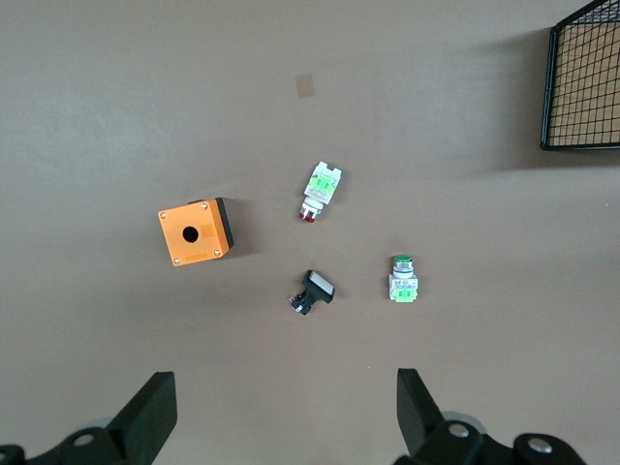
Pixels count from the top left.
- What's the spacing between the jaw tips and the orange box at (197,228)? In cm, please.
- It's 36.6 centimetres.
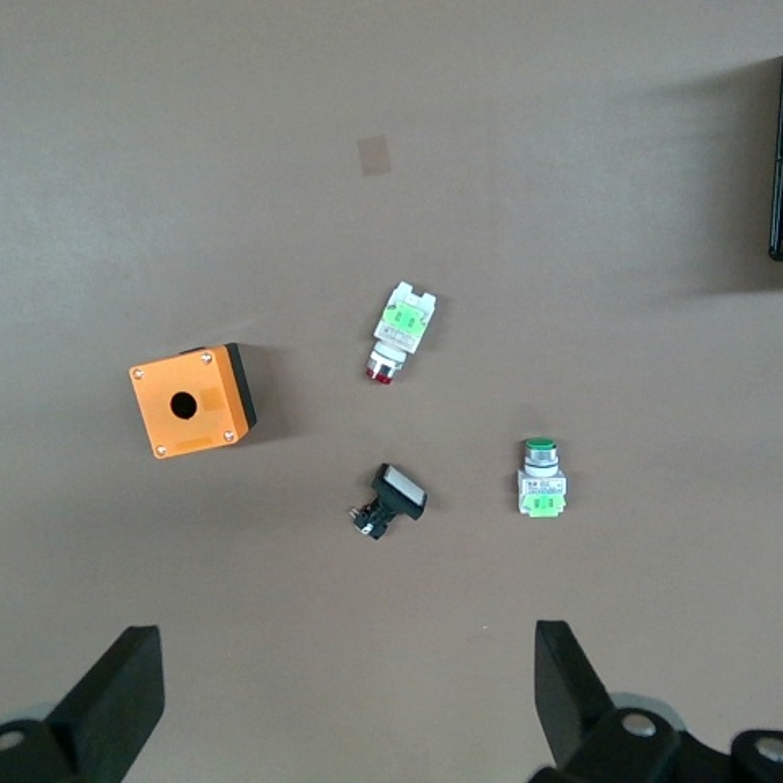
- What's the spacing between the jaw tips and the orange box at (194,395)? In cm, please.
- It's 36.8 centimetres.
